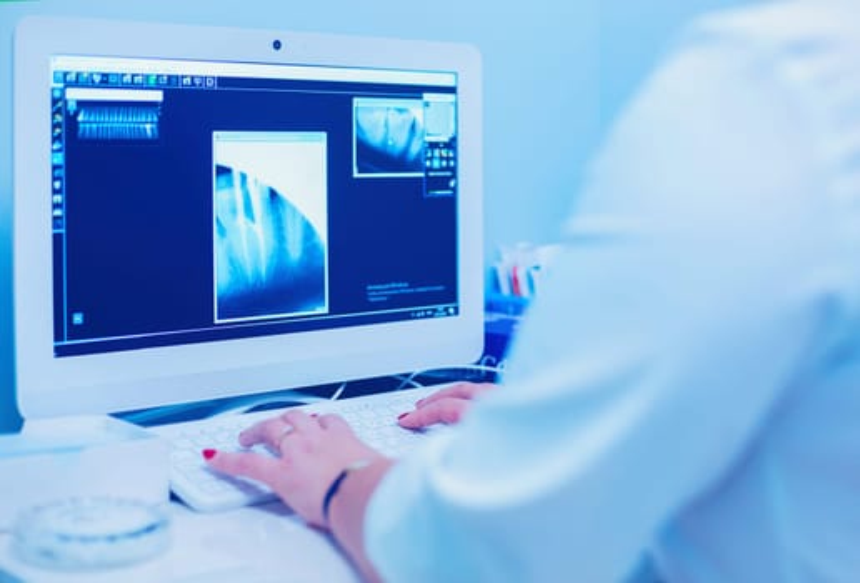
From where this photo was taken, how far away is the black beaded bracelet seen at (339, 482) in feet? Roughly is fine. 4 feet.
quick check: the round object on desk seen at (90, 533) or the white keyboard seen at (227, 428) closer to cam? The round object on desk.
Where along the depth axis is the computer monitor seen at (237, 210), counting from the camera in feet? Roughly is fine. 5 feet.
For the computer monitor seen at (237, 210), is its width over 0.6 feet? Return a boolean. True
